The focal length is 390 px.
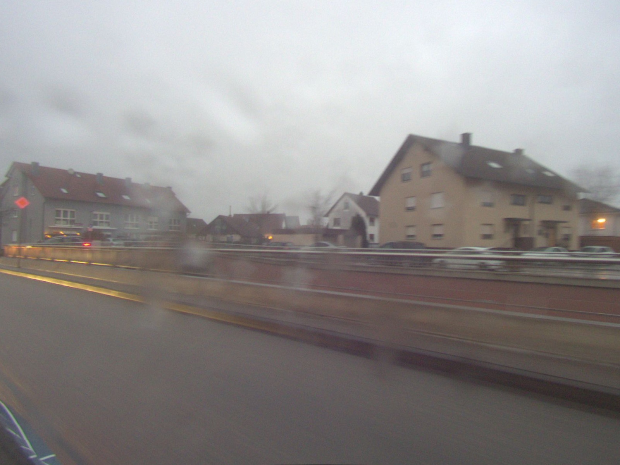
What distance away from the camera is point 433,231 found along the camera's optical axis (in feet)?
110

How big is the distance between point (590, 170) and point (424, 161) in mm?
20858

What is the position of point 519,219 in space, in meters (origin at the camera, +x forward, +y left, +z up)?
(33.15, -18.27, 1.12)

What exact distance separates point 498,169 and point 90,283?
1285 inches

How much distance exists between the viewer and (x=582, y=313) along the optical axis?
10.7 metres

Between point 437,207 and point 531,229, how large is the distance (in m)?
8.91

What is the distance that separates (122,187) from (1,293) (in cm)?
5381

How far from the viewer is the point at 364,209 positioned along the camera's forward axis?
6459 centimetres

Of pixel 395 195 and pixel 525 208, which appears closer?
pixel 525 208

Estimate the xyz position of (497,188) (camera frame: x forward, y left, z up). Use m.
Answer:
(31.94, -15.76, 3.55)

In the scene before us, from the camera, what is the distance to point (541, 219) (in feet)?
113

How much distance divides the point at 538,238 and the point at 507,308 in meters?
26.6

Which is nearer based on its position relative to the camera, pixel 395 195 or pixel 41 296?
pixel 41 296

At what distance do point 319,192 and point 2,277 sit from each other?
618 inches

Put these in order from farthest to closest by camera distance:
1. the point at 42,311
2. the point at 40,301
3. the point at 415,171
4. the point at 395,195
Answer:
1. the point at 395,195
2. the point at 415,171
3. the point at 40,301
4. the point at 42,311

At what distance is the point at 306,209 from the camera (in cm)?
2430

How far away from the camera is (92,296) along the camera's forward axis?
1024 cm

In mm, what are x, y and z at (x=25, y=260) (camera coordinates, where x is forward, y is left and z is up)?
(19082, 13672, -1306)

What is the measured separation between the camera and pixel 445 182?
3218 cm

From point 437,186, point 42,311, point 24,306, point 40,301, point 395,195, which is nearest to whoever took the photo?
point 42,311

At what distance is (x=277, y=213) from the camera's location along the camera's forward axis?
2849 cm

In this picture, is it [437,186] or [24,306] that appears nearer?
[24,306]

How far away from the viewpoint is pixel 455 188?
3113cm
